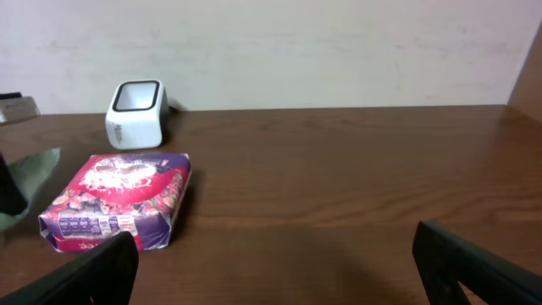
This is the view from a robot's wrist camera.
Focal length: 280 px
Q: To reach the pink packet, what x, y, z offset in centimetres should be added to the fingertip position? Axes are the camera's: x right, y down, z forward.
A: (-15.2, 1.4, 18.3)
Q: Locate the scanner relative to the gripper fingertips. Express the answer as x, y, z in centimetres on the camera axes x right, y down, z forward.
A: (-21.7, -9.5, 35.4)
